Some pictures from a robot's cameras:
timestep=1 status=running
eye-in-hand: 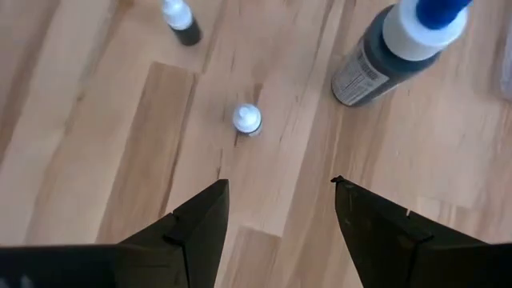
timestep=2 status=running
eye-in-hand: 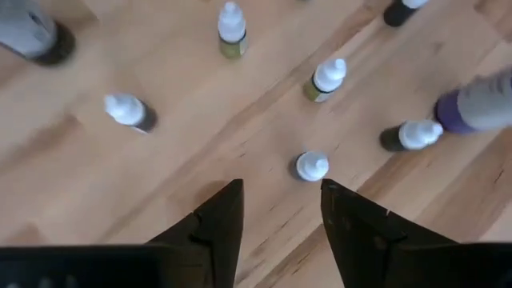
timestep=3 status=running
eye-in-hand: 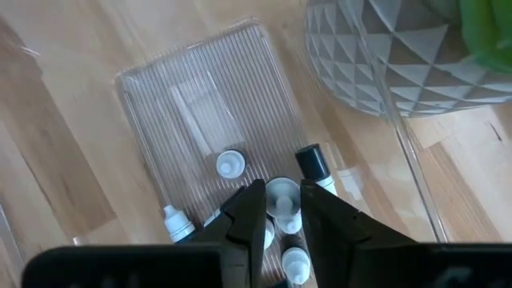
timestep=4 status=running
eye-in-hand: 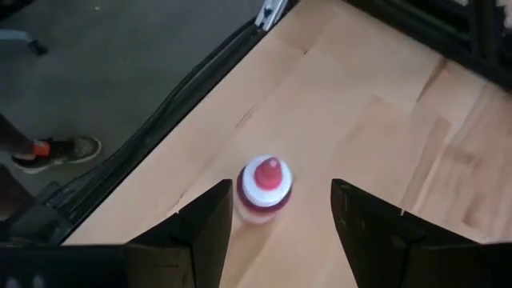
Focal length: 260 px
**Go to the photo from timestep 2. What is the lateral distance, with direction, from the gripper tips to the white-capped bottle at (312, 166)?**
right 19 millimeters

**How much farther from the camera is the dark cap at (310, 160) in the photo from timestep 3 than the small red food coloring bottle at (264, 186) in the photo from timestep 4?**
45 millimeters

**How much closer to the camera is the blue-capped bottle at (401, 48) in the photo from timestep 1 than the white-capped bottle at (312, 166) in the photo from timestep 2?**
35 millimeters

